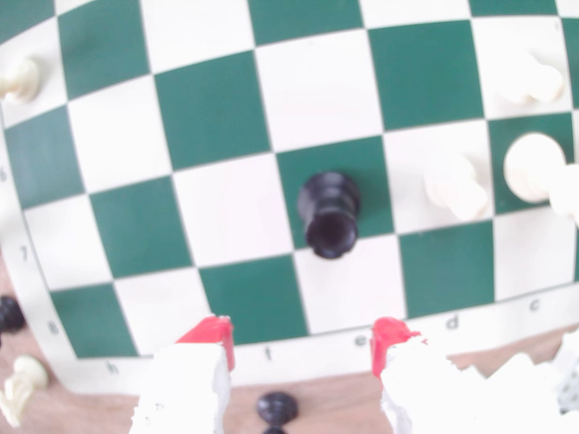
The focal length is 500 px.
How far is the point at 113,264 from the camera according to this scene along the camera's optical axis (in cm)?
18.7

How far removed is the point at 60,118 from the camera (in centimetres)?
16.9

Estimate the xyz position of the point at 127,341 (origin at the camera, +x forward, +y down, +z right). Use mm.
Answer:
(199, 53, -71)

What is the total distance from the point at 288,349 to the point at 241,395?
1.35 inches

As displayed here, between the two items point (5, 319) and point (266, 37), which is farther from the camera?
point (5, 319)

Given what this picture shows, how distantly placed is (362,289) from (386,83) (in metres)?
0.076

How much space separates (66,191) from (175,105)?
0.191ft

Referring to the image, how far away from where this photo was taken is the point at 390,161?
169 millimetres

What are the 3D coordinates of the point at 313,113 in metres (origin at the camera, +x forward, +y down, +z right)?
(0.165, -0.035, 0.008)

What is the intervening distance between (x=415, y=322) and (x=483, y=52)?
107 mm

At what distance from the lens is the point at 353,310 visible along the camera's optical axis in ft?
0.615

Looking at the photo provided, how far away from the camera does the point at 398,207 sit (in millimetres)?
173

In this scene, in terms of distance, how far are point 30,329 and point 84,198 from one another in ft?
0.265

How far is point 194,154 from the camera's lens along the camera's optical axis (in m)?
0.172

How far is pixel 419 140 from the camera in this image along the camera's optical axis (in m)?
0.166

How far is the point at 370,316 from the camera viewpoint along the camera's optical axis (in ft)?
0.617

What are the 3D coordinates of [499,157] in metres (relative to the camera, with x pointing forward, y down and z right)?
(0.165, -0.022, 0.075)

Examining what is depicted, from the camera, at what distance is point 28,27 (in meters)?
0.158

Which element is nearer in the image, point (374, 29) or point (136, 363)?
point (374, 29)

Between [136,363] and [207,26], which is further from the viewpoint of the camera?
[136,363]

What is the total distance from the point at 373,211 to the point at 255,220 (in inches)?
1.65
